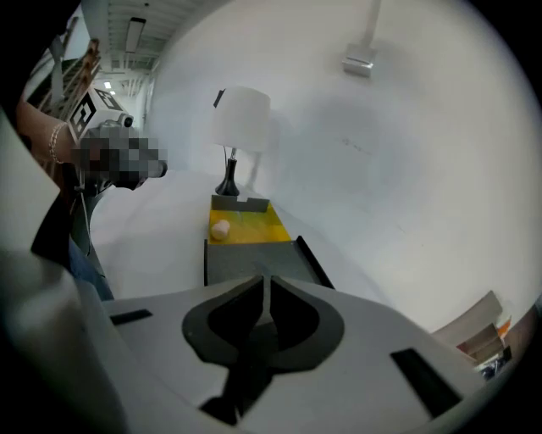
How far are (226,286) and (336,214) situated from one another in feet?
1.36

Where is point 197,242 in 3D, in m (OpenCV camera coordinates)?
(-0.172, 0.072, 0.279)

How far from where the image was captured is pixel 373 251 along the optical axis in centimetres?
36.0

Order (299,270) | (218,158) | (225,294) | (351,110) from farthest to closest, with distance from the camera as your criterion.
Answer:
(218,158)
(351,110)
(299,270)
(225,294)

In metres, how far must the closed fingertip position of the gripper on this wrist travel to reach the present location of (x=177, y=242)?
0.26

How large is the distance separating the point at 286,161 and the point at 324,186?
0.540 feet

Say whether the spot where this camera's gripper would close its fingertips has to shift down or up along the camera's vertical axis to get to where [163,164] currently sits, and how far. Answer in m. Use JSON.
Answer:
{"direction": "up", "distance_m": 0.124}

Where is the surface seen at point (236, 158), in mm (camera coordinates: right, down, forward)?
(-158, -262, 583)

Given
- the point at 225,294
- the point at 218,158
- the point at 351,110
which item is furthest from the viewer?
the point at 218,158

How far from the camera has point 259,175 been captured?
21.23 inches

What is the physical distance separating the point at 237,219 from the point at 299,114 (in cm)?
41.0

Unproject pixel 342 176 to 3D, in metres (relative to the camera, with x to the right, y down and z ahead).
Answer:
(0.229, -0.111, 0.360)

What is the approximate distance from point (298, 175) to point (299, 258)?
0.978 feet

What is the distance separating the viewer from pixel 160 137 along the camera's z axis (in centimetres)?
125.0

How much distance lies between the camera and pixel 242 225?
37.0 centimetres

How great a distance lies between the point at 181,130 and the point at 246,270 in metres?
1.24

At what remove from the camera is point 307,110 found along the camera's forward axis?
0.35m

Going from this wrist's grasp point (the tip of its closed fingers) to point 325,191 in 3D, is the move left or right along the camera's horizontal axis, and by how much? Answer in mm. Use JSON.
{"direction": "right", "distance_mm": 196}

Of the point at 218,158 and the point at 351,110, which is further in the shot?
the point at 218,158

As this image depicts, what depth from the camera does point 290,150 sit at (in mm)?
429

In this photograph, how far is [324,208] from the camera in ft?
1.39

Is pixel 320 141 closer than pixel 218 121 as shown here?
No

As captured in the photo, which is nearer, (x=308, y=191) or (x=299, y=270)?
(x=299, y=270)

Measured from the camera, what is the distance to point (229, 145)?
314 mm

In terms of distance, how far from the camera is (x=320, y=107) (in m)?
0.32

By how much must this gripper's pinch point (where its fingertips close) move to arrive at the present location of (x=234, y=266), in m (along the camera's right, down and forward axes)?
(-0.051, 0.037, 0.090)

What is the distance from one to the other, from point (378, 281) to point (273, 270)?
0.47 meters
